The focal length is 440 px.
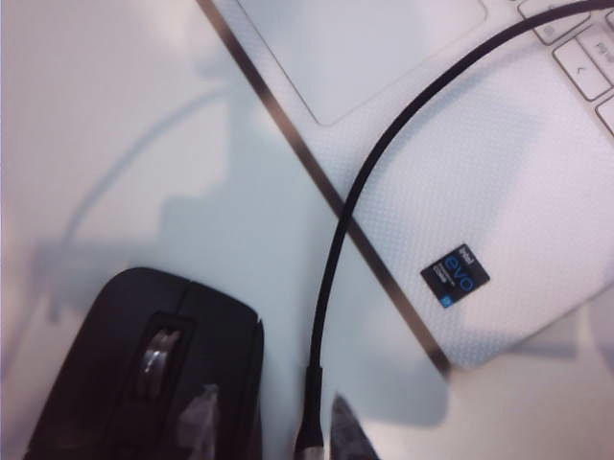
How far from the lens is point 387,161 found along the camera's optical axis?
146mm

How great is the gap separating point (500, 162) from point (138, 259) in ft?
0.420

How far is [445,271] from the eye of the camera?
5.58 inches

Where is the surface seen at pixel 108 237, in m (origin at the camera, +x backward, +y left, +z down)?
(-0.158, 0.073, 0.003)

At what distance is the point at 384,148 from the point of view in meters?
0.143

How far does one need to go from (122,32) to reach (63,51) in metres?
0.024

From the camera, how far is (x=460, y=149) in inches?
5.68

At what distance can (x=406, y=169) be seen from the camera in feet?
0.478

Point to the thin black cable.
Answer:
[337, 249]

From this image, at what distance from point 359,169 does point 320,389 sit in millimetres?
74

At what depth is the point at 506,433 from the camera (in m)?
0.139

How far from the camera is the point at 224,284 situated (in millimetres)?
152

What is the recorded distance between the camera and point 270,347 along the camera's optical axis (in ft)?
0.488

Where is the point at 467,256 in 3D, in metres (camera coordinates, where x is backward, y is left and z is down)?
(-0.141, -0.050, 0.009)

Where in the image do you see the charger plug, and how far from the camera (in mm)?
(310, 435), 138 mm

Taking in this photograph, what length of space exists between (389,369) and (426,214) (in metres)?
0.053
